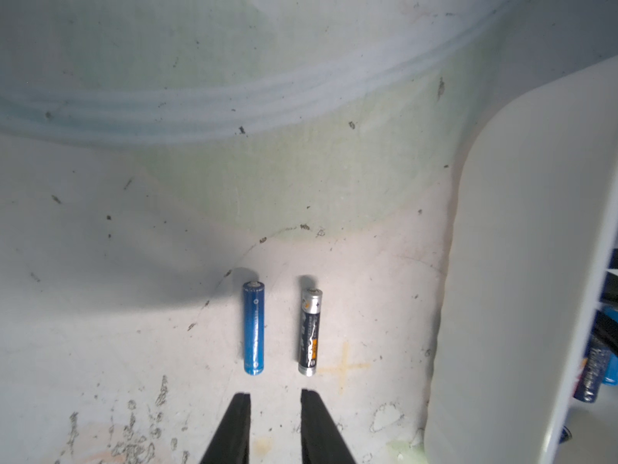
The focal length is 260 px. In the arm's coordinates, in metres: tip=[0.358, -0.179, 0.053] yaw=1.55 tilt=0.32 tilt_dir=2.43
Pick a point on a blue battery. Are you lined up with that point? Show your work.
Blue battery: pixel (253, 289)
Spot straight below the gripper: (262, 339)
Offset right in the image ≈ -0.005 m
Offset up in the image ≈ 0.025 m
Image right, in the arm's axes = (cos(yaw), sin(yaw)) = (cos(1.55), sin(1.55)) = (0.021, 1.000)
Image up, in the arm's axes = (-sin(yaw), cos(yaw)) = (-1.000, 0.021)
Move = offset right · image right + offset up · image up = -0.005 · (0.021, 1.000) + 0.025 · (-1.000, 0.021) = (-0.025, -0.004) m
Target = tip + move = (0.358, -0.179) + (-0.025, -0.004) = (0.333, -0.183) m
Length of the move = √((-0.025)² + (-0.004)²) = 0.025 m
Lined up (within 0.02 m)? 0.025 ≥ 0.02, so no
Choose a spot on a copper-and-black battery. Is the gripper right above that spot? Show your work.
Copper-and-black battery: pixel (313, 294)
Spot straight below the gripper: (262, 339)
Offset right in the image ≈ 0.025 m
Offset up in the image ≈ 0.020 m
Image right, in the arm's axes = (cos(yaw), sin(yaw)) = (cos(1.55), sin(1.55)) = (0.021, 1.000)
Image up, in the arm's axes = (-sin(yaw), cos(yaw)) = (-1.000, 0.021)
Move = offset right · image right + offset up · image up = 0.025 · (0.021, 1.000) + 0.020 · (-1.000, 0.021) = (-0.019, 0.025) m
Target = tip + move = (0.358, -0.179) + (-0.019, 0.025) = (0.339, -0.154) m
Length of the move = √((-0.019)² + 0.025²) = 0.031 m
Lined up (within 0.02 m)? 0.031 ≥ 0.02, so no
